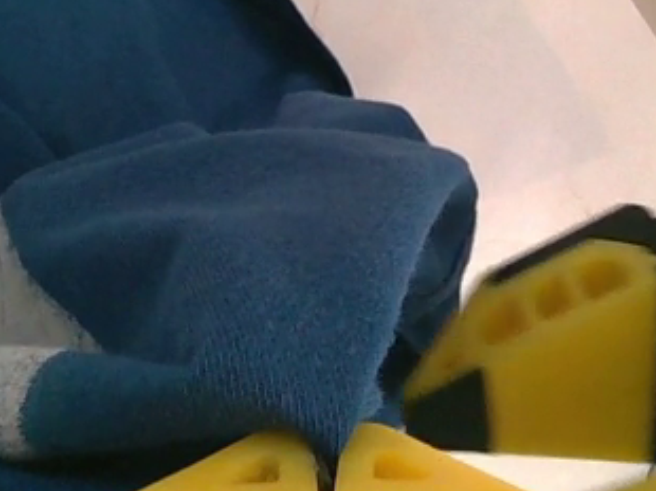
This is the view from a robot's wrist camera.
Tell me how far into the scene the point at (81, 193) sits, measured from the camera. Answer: roughly 15.3cm
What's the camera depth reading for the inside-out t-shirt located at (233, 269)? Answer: roughly 10.5cm
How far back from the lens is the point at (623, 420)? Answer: roughly 18.9cm
